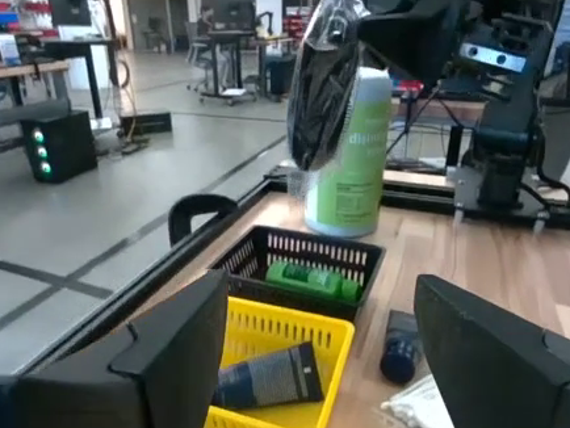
1. If a waterline drawn on the image rose steadily from its bottom edge, which of the dark tube @ (269, 378) or the green bottle @ (306, 277) would it reach last?
A) the green bottle B) the dark tube
A)
2. With image rows numbered from the top starting at zero, is the row number of the green bottle @ (306, 277) larger than that of the dark tube @ (269, 378)?
A) yes B) no
B)
